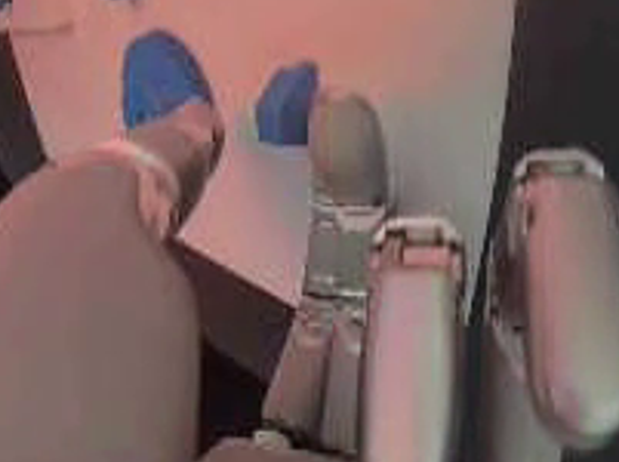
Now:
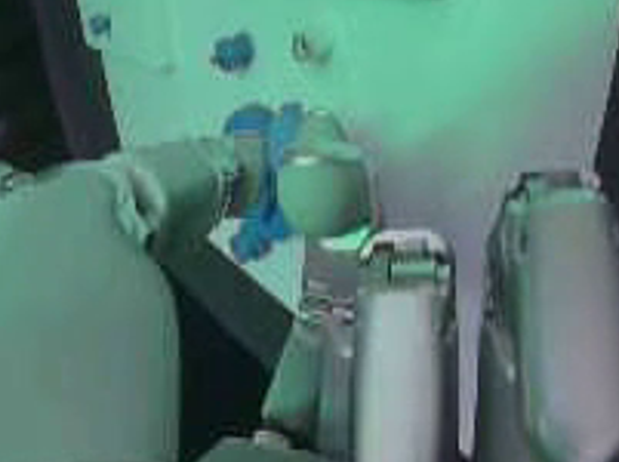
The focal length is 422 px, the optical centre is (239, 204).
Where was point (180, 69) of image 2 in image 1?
[78, 21]
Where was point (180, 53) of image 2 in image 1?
[76, 3]
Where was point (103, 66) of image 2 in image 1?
[12, 50]
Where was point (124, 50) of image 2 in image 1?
[26, 22]
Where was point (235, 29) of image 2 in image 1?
out of view
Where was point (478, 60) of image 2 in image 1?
out of view
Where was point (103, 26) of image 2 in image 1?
[2, 1]
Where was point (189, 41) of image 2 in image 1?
out of view
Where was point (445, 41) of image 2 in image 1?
out of view
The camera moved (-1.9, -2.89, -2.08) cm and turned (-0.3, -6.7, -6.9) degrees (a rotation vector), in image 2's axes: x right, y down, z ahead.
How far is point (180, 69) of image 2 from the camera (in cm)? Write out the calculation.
Same point in image 1: (78, 21)
Lens distortion: too large to triangulate
Depth ~ 25.9 cm
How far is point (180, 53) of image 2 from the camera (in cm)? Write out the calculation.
Same point in image 1: (76, 3)
Lens distortion: too large to triangulate
Depth ~ 25.2 cm
